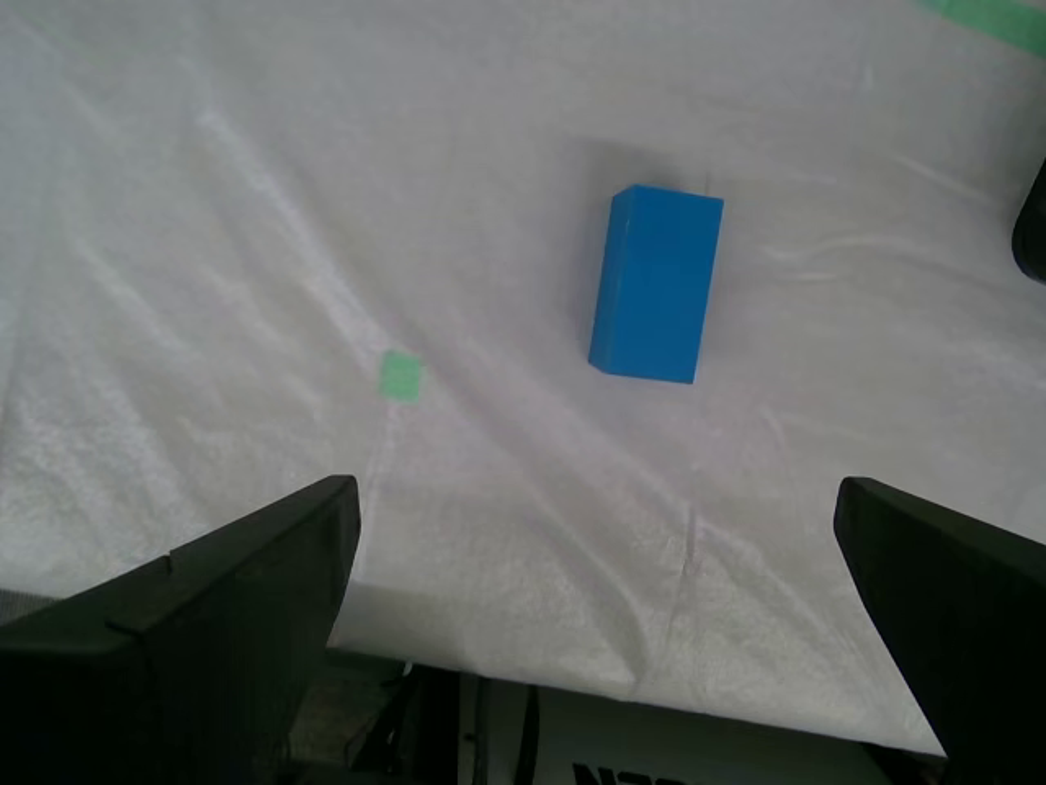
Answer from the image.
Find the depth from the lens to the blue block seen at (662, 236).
about 26.7 cm

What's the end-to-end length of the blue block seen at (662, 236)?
about 7.8 cm

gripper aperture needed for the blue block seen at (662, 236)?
about 4.6 cm

